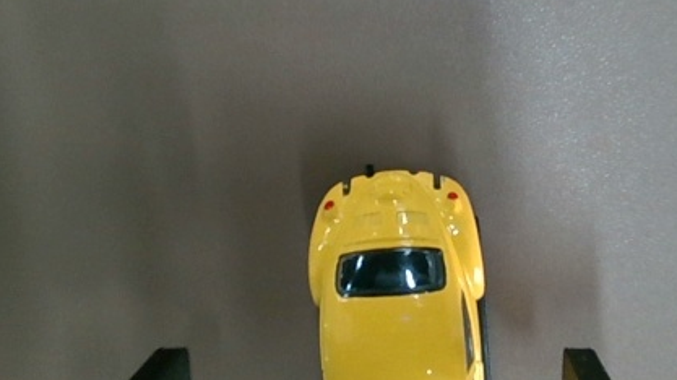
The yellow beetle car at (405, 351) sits 16 mm from the gripper's fingertips.
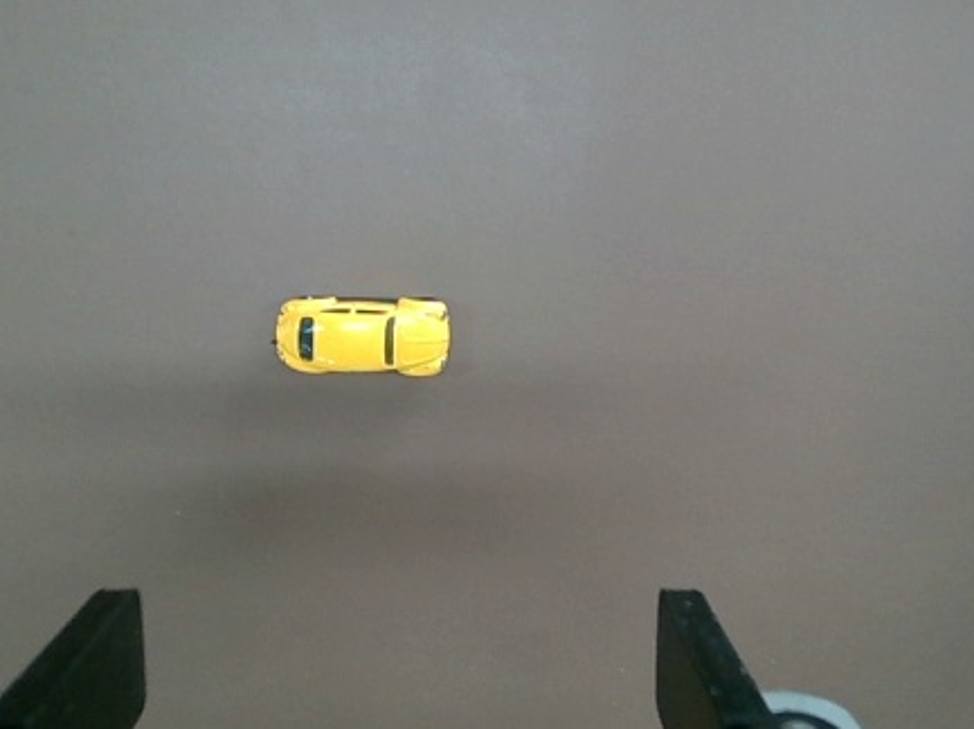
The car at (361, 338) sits 363 mm from the gripper's fingertips.
